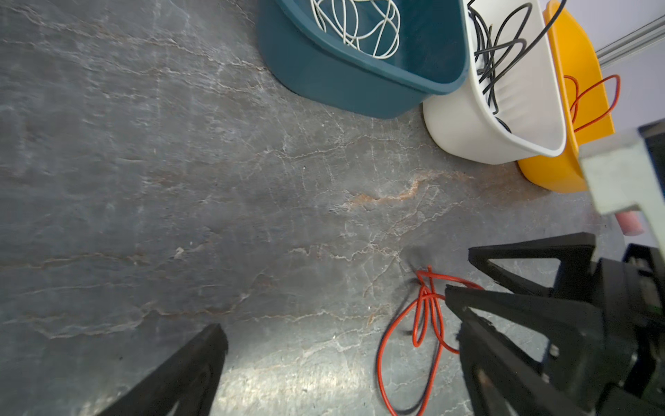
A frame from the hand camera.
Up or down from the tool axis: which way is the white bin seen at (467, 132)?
up
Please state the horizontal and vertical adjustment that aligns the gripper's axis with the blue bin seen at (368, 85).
right by 2.3 cm and up by 8.4 cm
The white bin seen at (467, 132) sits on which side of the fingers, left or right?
right
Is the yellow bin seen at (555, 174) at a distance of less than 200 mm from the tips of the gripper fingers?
no
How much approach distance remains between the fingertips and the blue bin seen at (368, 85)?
11.1 cm
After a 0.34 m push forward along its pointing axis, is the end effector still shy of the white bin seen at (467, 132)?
no
